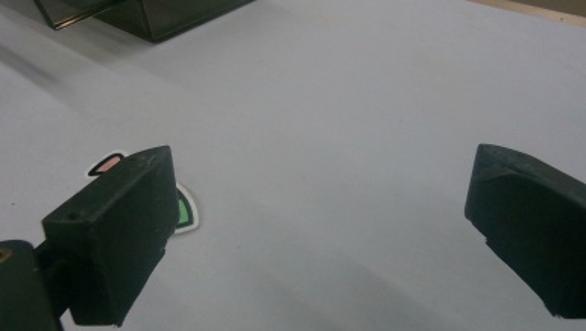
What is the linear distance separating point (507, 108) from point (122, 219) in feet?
0.771

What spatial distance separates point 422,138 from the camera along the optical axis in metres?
0.191

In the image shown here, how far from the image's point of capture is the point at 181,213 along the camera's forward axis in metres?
0.149

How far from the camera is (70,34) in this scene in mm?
266

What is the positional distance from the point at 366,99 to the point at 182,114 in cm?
11.6

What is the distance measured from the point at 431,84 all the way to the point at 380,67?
0.039 metres

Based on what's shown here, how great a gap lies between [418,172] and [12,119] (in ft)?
0.755

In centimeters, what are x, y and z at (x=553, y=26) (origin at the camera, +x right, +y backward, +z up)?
(24.7, -30.5, 13.2)

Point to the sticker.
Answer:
[182,208]

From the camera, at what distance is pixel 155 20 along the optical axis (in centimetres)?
24.5

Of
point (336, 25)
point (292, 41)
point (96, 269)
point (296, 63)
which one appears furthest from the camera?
point (336, 25)

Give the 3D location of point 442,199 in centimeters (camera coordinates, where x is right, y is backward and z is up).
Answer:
(7.3, -16.0, -1.7)

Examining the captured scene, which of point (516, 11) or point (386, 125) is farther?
point (516, 11)

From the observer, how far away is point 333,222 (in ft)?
0.488

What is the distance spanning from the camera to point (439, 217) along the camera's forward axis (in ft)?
0.500

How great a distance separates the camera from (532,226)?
0.235 ft

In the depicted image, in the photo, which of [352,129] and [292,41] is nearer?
[352,129]

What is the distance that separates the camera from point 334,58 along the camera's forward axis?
0.251 m
